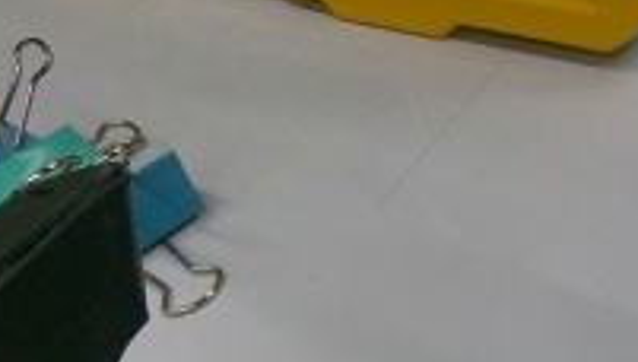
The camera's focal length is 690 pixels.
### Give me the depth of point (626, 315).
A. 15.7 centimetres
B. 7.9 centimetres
A

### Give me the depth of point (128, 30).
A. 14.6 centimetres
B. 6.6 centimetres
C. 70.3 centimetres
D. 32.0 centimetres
D

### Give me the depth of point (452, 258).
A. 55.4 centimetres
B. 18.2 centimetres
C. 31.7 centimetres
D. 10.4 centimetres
B

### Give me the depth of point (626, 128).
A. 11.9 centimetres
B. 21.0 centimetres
B

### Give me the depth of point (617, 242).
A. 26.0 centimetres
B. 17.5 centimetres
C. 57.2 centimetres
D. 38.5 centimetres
B

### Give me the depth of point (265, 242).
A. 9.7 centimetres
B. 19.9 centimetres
B

